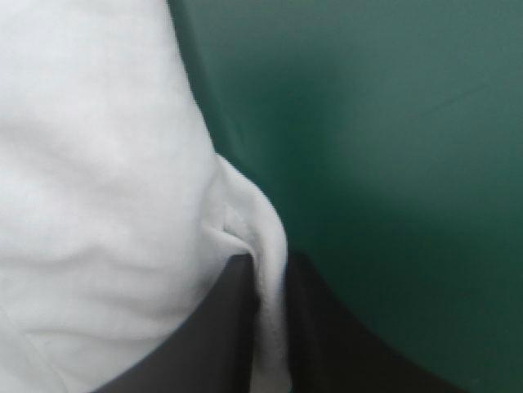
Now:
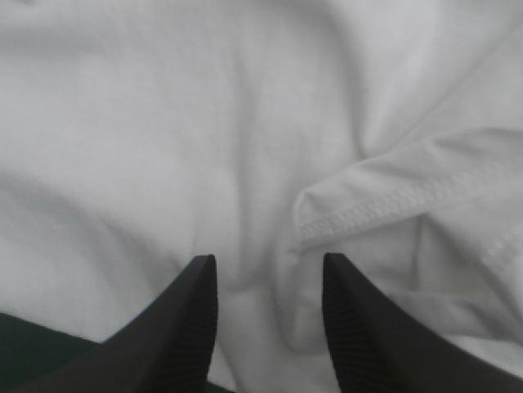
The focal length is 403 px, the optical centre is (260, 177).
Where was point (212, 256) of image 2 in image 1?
on the gripper
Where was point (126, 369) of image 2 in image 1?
on the gripper
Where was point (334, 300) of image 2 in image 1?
on the gripper
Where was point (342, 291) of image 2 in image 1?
on the gripper
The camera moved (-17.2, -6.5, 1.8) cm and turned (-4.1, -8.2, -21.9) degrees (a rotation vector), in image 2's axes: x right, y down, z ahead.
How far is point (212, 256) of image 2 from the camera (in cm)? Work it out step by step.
In image 1: it moves with the camera, so can't triangulate
Depth ≈ 11.9 cm
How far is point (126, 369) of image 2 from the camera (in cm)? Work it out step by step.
In image 1: it moves with the camera, so can't triangulate
Depth ≈ 6.6 cm
